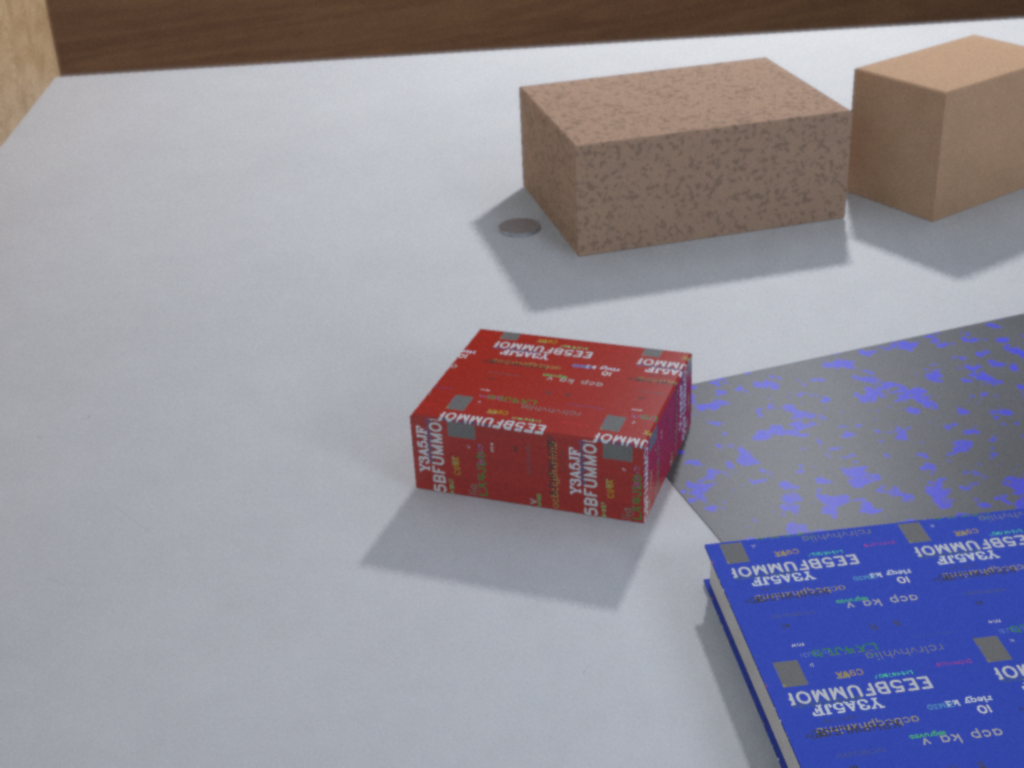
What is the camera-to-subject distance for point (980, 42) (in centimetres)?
72.4

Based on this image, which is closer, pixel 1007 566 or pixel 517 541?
pixel 1007 566

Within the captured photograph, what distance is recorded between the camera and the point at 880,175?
703 mm

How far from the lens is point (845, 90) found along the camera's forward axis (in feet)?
2.87

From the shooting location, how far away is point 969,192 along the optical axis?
693mm

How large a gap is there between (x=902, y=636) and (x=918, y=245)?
12.33 inches

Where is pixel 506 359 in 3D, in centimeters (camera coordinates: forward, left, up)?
(51.3, 0.2, 0.9)

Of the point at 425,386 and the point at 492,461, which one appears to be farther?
the point at 425,386

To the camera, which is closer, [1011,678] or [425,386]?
[1011,678]

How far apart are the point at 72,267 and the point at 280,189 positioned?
12.9 centimetres

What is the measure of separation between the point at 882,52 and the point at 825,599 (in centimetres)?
62.6

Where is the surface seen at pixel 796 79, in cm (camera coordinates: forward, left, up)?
(71.6, -14.4, 15.4)

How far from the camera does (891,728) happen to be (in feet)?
1.18

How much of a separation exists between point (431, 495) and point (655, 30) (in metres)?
2.81

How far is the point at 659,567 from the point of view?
450 millimetres

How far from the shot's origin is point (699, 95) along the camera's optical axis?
70.0 centimetres

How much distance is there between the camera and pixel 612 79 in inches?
28.74
